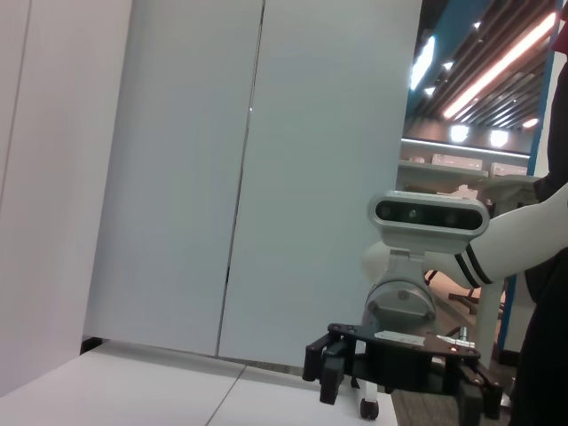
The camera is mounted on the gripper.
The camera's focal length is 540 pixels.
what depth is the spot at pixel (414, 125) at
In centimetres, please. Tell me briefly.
Around 643 cm.
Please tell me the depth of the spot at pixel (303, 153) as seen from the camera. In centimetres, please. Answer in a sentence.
It's 125 cm away.
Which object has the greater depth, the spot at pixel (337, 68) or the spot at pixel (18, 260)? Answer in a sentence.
The spot at pixel (337, 68), it's more distant.
